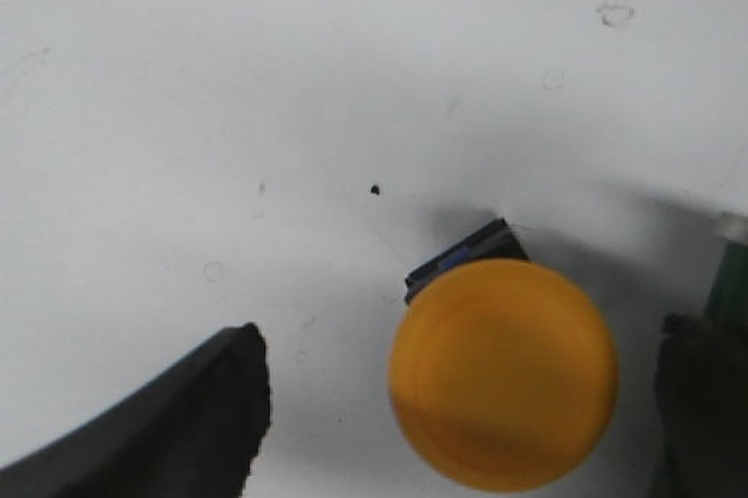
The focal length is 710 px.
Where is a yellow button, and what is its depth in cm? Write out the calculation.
Position in the image: (506, 376)
Edge pixels: (503, 260), (503, 490)
Span in the image = 490 - 260 = 230 px
Actual span ≈ 3.8 cm
Distance = focal length × actual span / span in the image = 710 × 3.8 / 230 = 11.7 cm
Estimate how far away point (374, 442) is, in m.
0.194
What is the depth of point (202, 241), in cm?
19.3
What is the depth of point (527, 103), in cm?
19.1
